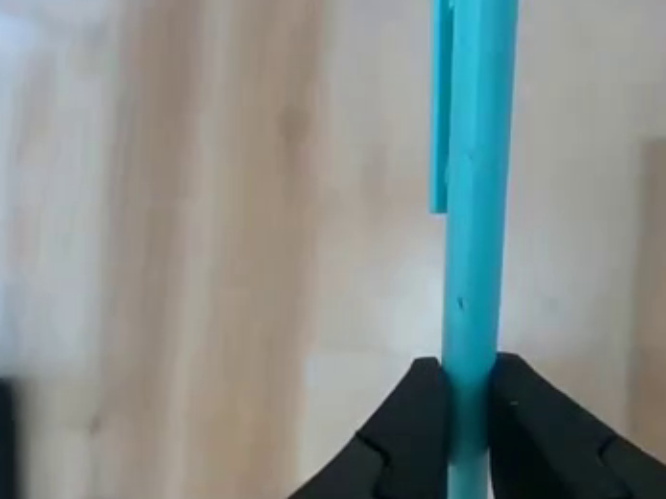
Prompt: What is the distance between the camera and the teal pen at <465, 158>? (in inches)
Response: I'd say 3.4 inches.

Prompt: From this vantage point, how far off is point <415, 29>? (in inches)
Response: It's about 6.6 inches away.

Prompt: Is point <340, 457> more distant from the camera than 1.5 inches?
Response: Yes.

